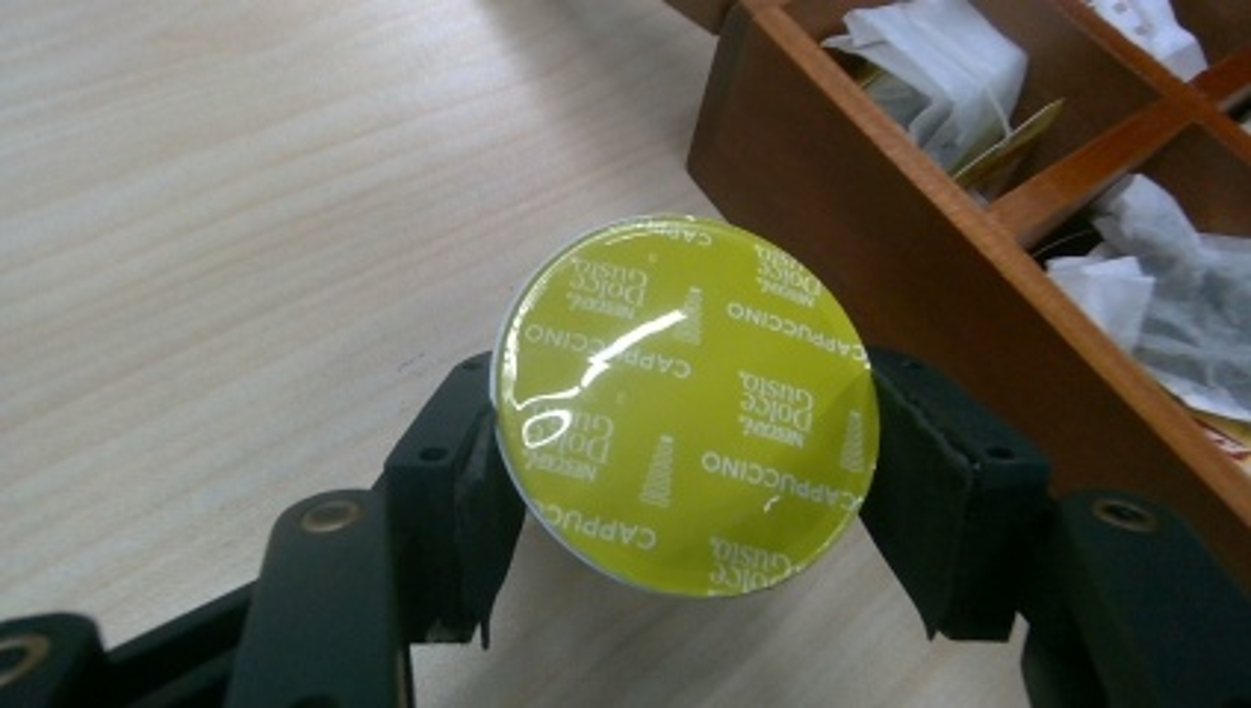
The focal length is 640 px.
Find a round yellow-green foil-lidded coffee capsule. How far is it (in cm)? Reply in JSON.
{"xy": [683, 396], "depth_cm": 8.5}
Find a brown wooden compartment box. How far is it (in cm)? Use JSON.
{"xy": [815, 172], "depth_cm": 12.8}
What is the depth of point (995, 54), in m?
0.14
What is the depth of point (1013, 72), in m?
0.14
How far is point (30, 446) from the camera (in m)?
0.12
